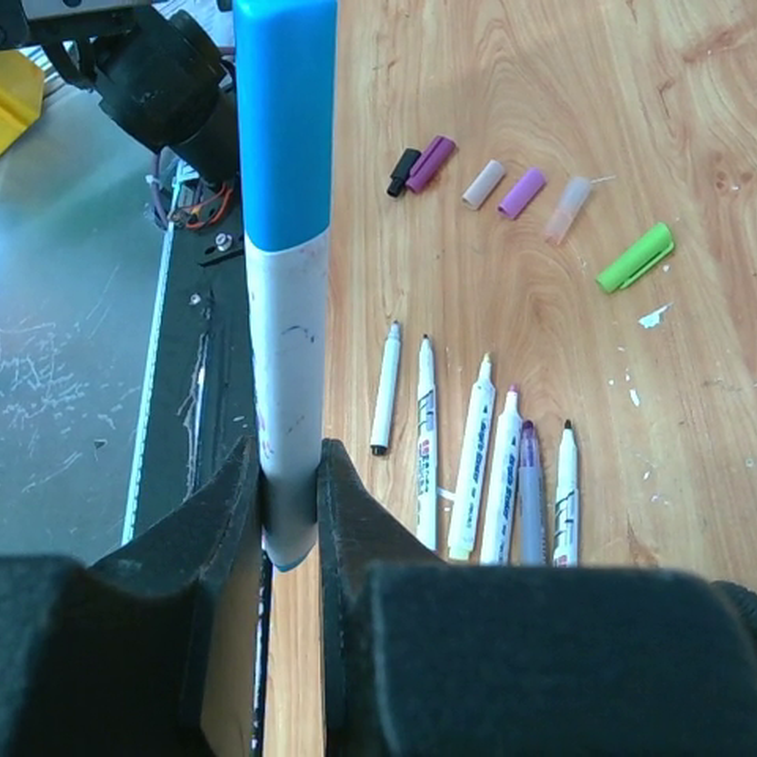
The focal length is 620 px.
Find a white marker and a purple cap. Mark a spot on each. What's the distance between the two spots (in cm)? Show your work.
White marker: pixel (484, 395), depth ~ 32.9 cm
Purple cap: pixel (530, 185), depth ~ 36.1 cm
Difference in the image plane ~ 12.8 cm
Depth difference = 36.1 - 32.9 = 3.2 cm
Total distance = sqrt(difference in the image plane**2 + depth difference**2) = sqrt(12.8**2 + 3.2**2) = 13.2 cm
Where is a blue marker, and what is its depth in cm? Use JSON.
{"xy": [284, 35], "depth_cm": 6.6}
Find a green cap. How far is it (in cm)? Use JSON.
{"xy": [656, 243], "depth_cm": 30.7}
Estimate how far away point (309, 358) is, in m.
0.102
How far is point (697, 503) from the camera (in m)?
0.266
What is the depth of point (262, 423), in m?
0.113
